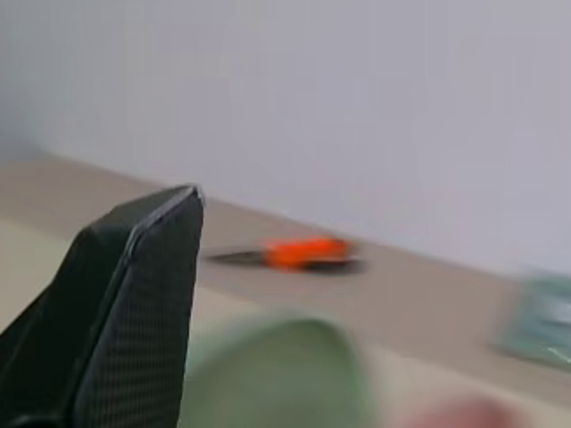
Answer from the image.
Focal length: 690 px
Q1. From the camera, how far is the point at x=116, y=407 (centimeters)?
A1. 6.8 centimeters

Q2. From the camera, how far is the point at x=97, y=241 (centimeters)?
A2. 7.5 centimeters

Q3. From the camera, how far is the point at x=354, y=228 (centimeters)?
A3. 77.9 centimeters

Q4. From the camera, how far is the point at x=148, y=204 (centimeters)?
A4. 8.8 centimeters

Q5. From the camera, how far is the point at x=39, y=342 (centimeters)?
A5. 6.4 centimeters

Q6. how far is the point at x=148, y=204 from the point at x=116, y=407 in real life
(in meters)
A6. 0.028 meters

